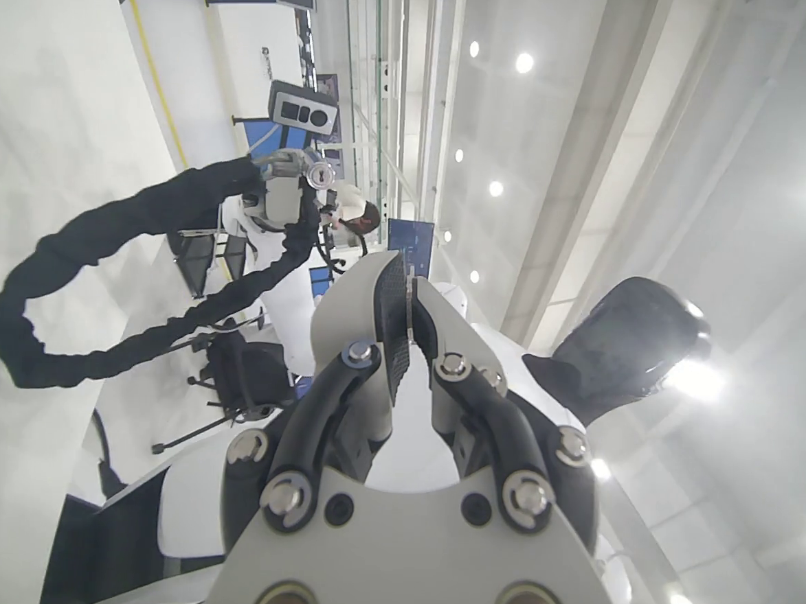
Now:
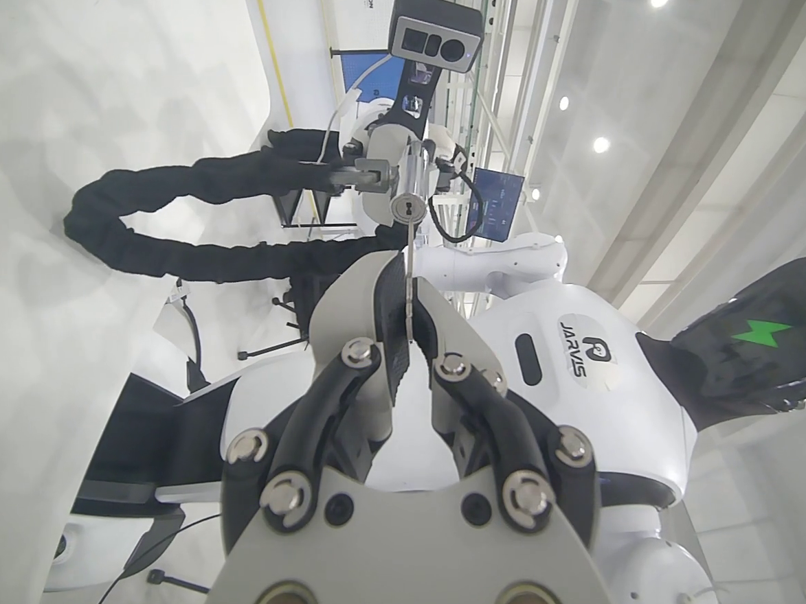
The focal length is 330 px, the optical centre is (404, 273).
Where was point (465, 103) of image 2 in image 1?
[371, 160]
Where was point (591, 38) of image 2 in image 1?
[473, 100]
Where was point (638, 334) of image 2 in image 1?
[525, 356]
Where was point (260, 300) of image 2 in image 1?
[173, 383]
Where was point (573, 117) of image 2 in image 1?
[469, 167]
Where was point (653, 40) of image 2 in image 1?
[522, 100]
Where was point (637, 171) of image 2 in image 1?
[527, 207]
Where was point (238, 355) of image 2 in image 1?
[153, 449]
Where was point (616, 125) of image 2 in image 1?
[505, 171]
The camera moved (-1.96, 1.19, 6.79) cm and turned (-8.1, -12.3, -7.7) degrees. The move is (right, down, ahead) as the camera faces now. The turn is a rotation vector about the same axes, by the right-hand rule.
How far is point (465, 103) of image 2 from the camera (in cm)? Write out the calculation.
In image 1: (371, 160)
Lens distortion: small
Without the rotation = (371, 160) rotated by (8.1, 12.3, 7.7) degrees = (462, 105)
Shift in x = 462 - 465 = -3 px, too small to triangulate
Depth by eye ≈ 495.6 cm
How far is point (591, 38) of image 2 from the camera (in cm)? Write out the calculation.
In image 1: (473, 100)
Lens distortion: too large to triangulate
Depth by eye ≈ 373.2 cm
